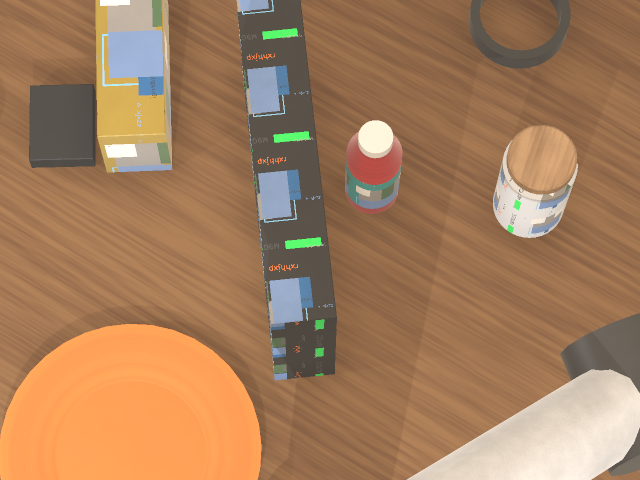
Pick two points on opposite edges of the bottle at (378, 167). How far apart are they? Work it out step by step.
True size ~ 4.8 cm
Opposite edges: (346, 164), (400, 170)
Apparent size = sqrt((400 - 346)**2 + (170 - 164)**2) = 54 px
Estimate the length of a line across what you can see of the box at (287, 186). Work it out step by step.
True size ~ 5.4 cm
Opposite edges: (255, 190), (321, 183)
Apparent size = sqrt((321 - 255)**2 + (190 - 183)**2) = 66 px
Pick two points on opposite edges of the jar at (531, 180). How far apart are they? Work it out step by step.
True size ~ 6.2 cm
Opposite edges: (500, 172), (570, 190)
Apparent size = sqrt((570 - 500)**2 + (190 - 172)**2) = 72 px
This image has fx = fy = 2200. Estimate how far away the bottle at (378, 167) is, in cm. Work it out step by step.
Distance = focal length * true size / apparent size = 2200 * 4.8 / 54 = 195.6 cm
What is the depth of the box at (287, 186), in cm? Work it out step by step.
Distance = focal length * true size / apparent size = 2200 * 5.4 / 66 = 180.0 cm
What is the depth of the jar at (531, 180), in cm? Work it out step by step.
Distance = focal length * true size / apparent size = 2200 * 6.2 / 72 = 189.4 cm
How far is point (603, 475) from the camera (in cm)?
194.6
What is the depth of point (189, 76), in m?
2.06
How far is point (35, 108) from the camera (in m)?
2.02
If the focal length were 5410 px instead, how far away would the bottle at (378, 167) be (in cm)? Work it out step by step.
Distance = focal length * true size / apparent size = 5410 * 4.8 / 54 = 480.9 cm
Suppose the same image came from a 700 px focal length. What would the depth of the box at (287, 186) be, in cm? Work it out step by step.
Distance = focal length * true size / apparent size = 700 * 5.4 / 66 = 57.3 cm
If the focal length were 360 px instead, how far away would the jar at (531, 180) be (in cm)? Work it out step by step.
Distance = focal length * true size / apparent size = 360 * 6.2 / 72 = 31.0 cm
